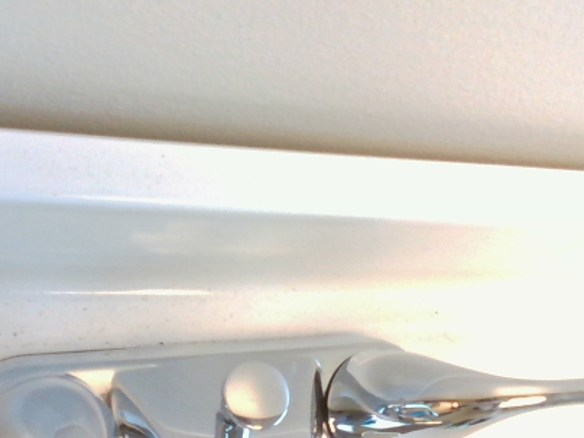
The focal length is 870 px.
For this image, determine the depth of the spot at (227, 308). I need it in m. Roughly 0.280 m.
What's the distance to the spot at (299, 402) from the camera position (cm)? Roughly 26.5 cm.
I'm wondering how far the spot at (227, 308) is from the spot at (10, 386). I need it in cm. Roughly 7.3 cm.
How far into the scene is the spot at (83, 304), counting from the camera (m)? Roughly 0.260 m.
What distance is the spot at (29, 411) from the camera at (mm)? Roughly 227 mm.
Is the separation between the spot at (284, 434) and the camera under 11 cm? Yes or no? No.
